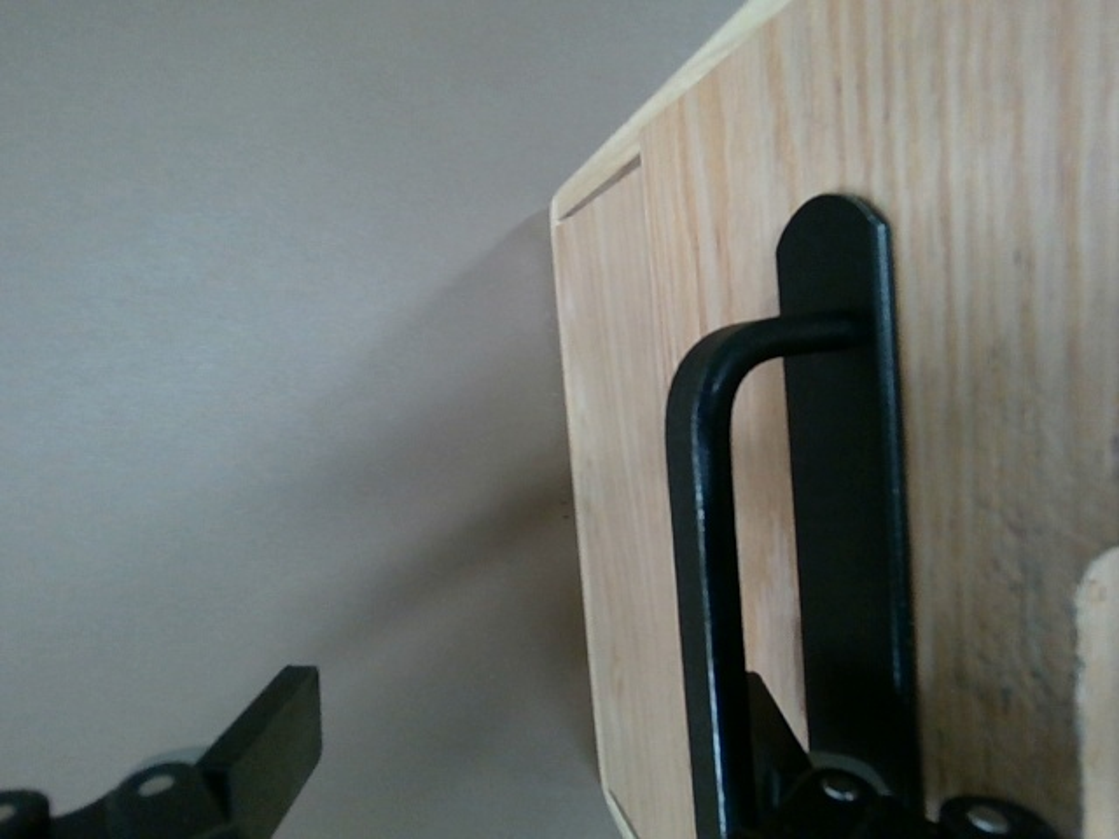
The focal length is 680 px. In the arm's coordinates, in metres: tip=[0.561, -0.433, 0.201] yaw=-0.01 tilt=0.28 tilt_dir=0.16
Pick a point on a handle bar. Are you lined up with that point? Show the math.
Handle bar: pixel (700, 525)
Going straight down, the gripper lands at: (434, 489)
Gap right in the image ~ 0.020 m
Gap up in the image ~ 0.042 m, after correcting for the viewing angle (in raw pixels, the point is below the landing spot)
Image right, in the arm's axes = (cos(yaw), sin(yaw)) = (cos(-0.01), sin(-0.01)) = (1.000, -0.010)
Image up, in the arm's axes = (-sin(yaw), cos(yaw)) = (0.010, 1.000)
Move = gap right * image right + gap up * image up = 0.020 * (1.000, -0.010) + 0.042 * (0.010, 1.000) = (0.020, 0.042) m
Goal = tip + move = (0.561, -0.433) + (0.020, 0.042) = (0.581, -0.391) m
Distance to move = sqrt(0.020**2 + 0.042**2) = 0.047 m
Lined up (within 0.02 m)? 0.047 >= 0.02, so no
